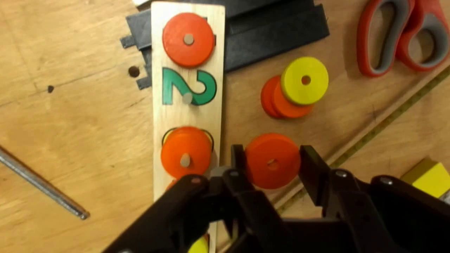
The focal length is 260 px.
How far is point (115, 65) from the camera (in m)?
0.216
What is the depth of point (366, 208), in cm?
9.3
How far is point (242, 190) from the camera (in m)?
0.107
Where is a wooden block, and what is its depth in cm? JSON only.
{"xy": [177, 113], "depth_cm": 20.1}
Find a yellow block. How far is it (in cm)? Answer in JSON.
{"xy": [427, 176], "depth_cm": 23.5}
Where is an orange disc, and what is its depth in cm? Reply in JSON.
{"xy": [188, 35], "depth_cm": 17.9}
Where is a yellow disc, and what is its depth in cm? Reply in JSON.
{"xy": [305, 74], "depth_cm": 19.8}
